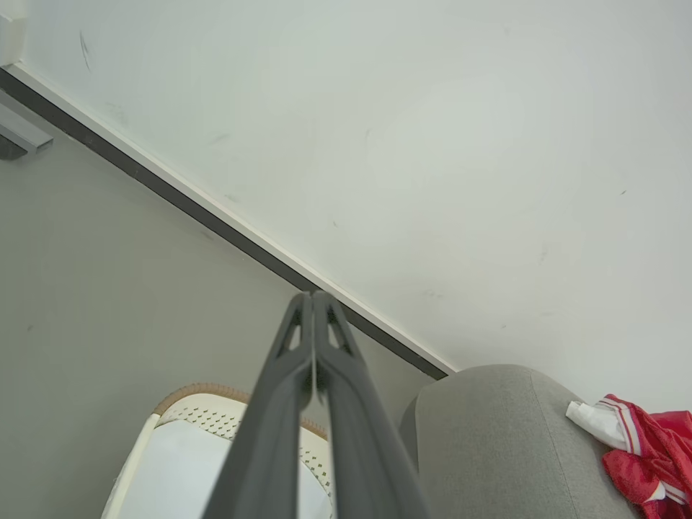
Does the gap between the lens and the surface at (81, 60) exceed 40 cm?
a) No
b) Yes
b) Yes
Does the gap between the lens and the surface at (466, 491) exceed 81 cm?
a) No
b) Yes
a) No
Does the gap between the lens and the surface at (119, 199) exceed 120 cm?
a) No
b) Yes
a) No
Does the gap between the lens and the surface at (406, 303) exceed 45 cm?
a) Yes
b) No
a) Yes
Does the gap between the lens and the surface at (521, 498) exceed 25 cm?
a) Yes
b) No
a) Yes
